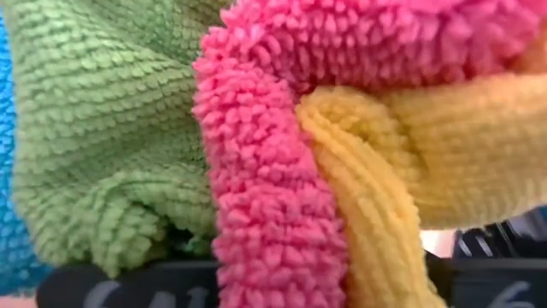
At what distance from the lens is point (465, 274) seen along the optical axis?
0.035 metres

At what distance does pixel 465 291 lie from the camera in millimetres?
37

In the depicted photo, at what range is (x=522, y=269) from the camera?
3.6 centimetres

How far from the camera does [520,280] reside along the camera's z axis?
0.036 metres

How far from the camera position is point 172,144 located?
7.8 cm
